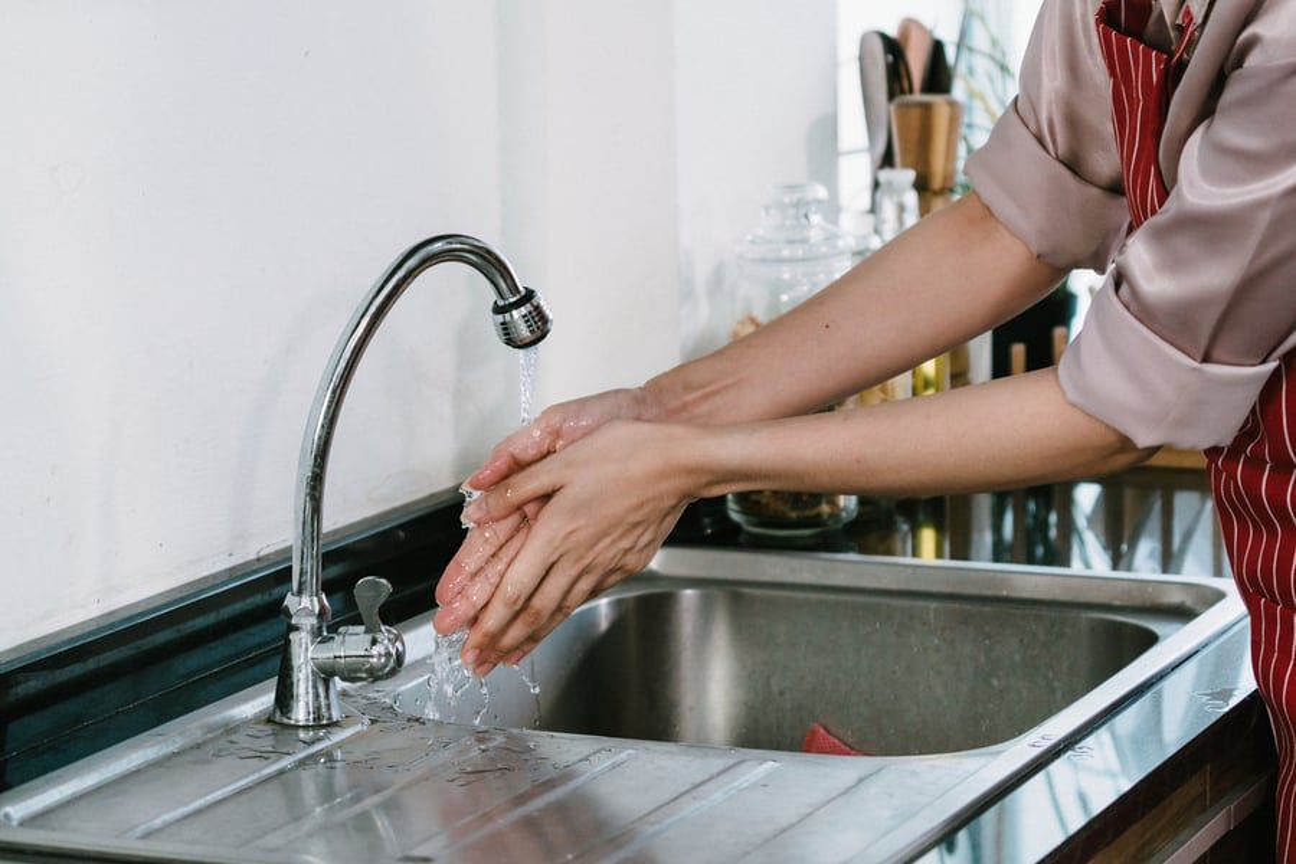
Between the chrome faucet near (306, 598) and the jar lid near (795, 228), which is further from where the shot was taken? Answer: the jar lid
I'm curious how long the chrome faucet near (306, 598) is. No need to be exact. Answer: approx. 0.3 meters
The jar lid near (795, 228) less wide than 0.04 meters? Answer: no
